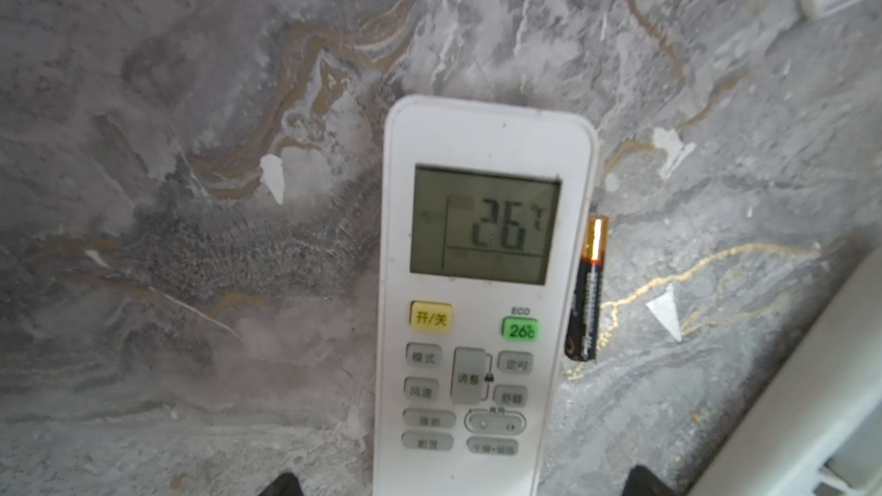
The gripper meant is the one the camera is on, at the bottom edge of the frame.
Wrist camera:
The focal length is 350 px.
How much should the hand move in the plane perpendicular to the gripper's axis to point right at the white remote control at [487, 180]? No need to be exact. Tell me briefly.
Just 0.01 meters to the right and 0.07 meters up.
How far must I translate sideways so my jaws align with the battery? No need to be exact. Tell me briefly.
That's 0.04 meters to the right.
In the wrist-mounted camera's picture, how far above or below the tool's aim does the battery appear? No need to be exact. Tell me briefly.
Move 0.03 meters up.
